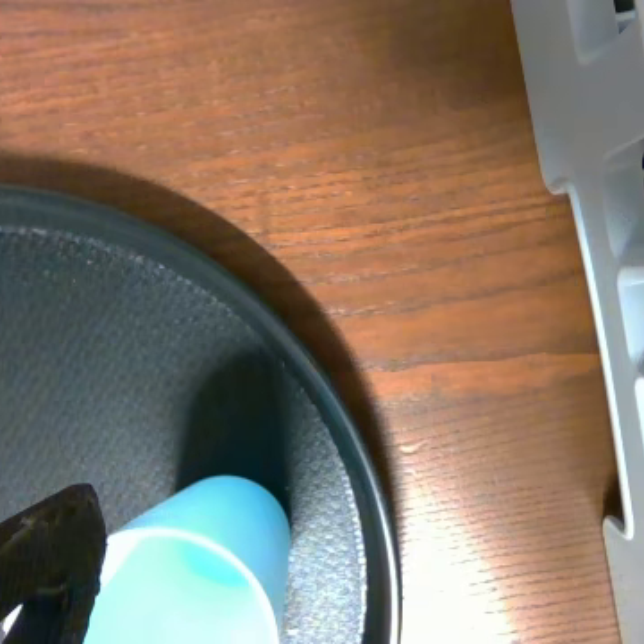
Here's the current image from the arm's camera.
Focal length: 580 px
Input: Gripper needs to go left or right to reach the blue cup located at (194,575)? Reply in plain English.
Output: With respect to the fingers, the blue cup located at (194,575) is located on the left.
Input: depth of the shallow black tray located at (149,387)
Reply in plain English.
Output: The photo places the shallow black tray located at (149,387) at a depth of 26.5 cm.
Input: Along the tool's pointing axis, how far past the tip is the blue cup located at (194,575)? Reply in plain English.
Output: The approach-axis offset between the TCP and the blue cup located at (194,575) is 11.3 cm.
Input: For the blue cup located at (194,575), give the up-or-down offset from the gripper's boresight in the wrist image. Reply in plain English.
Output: In the gripper frame, the vertical correction needed to align with the blue cup located at (194,575) is 13.8 cm down.
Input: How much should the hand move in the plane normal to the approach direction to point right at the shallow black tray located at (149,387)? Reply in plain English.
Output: Aligning the claw with the shallow black tray located at (149,387) in the gripper's frame takes 11.4 cm left and 6.7 cm down.
